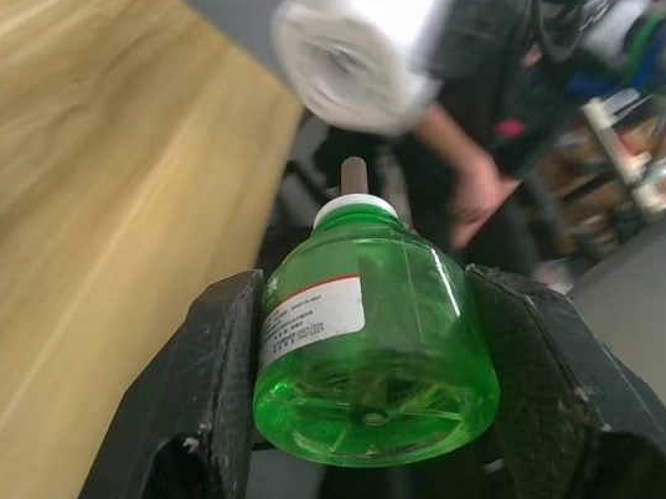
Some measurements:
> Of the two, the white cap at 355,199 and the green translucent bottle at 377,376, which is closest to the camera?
The green translucent bottle.
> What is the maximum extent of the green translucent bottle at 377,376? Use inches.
Approximately 2 in.
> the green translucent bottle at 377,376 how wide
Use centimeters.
Approximately 4 cm.
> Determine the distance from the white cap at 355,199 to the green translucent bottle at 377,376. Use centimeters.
Approximately 5 cm.
